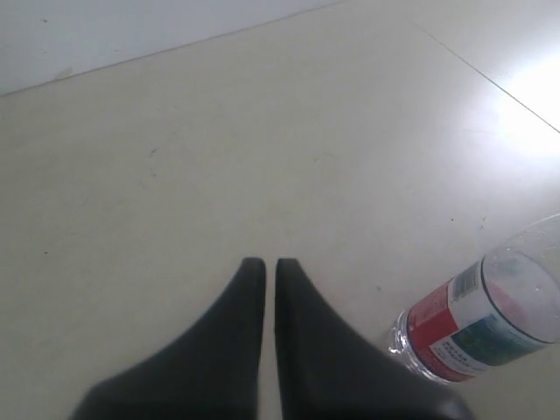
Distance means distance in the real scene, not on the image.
A straight line from the spot at pixel [335, 24] to the spot at pixel [140, 301] would be 53 cm long.
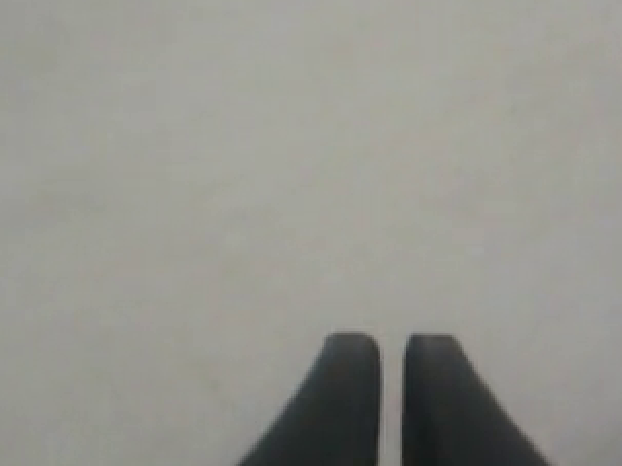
A straight line from the spot at pixel [154, 290] to the spot at pixel [575, 331] would be 9 cm long.
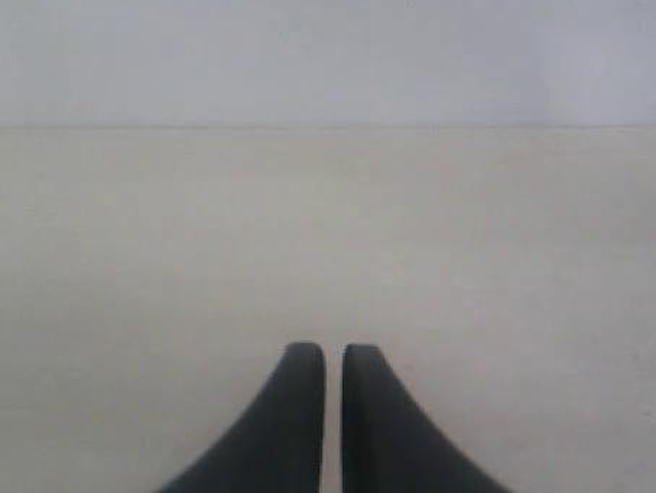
A straight line from the spot at pixel [124, 446] to the spot at pixel [62, 12] would be 43 cm long.
